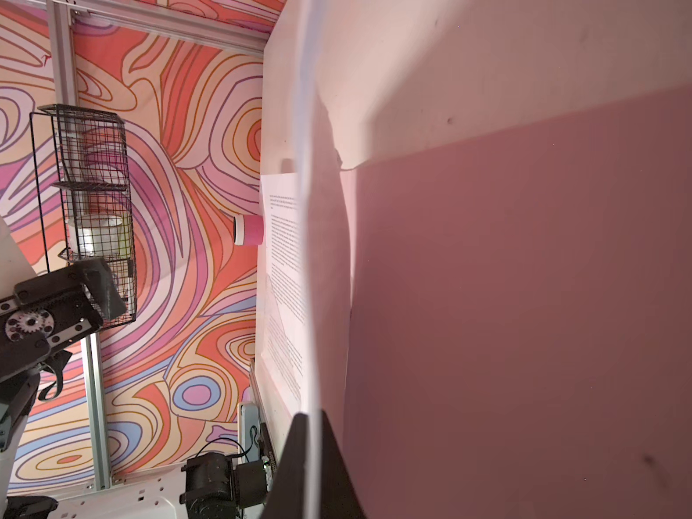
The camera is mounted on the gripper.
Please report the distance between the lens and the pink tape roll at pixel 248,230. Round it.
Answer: 59 cm.
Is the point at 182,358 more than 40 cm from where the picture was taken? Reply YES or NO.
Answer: YES.
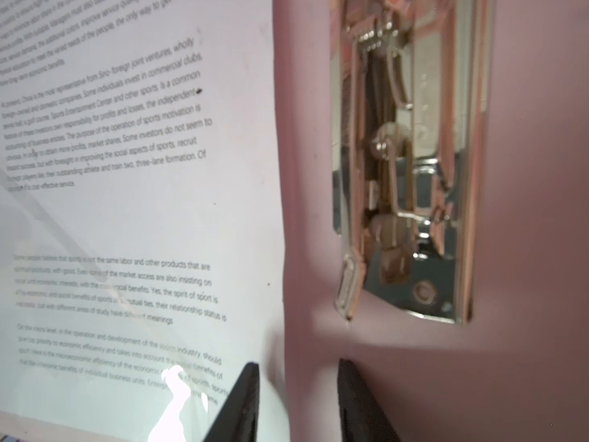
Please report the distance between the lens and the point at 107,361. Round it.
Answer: 14 cm.
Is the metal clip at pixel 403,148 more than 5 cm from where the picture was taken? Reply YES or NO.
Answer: YES.
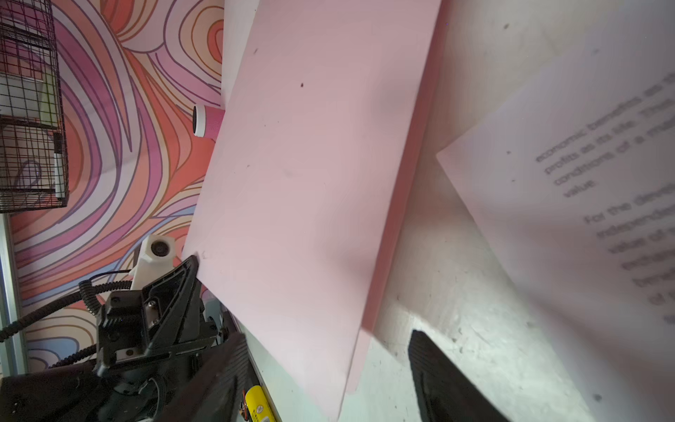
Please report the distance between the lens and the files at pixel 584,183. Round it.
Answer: 9 cm.
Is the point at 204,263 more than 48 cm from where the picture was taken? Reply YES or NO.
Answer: NO.
